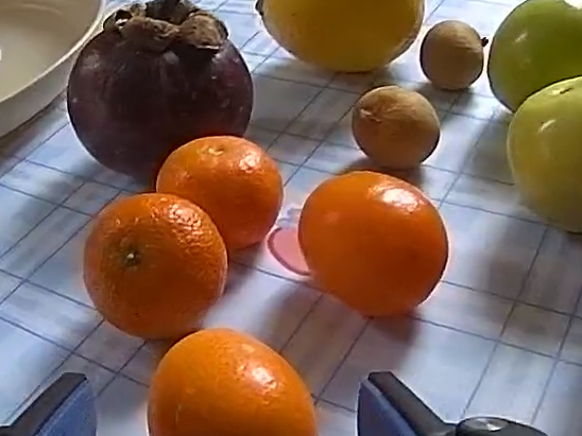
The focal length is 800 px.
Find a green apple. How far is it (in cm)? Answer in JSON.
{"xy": [578, 138], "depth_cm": 18.4}
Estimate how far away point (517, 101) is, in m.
0.236
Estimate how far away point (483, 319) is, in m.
0.184
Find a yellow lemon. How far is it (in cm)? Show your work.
Position in the image: (342, 3)
Opposite edges: (258, 2), (424, 2)
Size in pixels = 424 − 258 = 166 px
True size ≈ 5.8 cm
Distance from the camera = focal length × true size / size in pixels = 800 × 5.8 / 166 = 28.0 cm
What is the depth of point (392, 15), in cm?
26.2
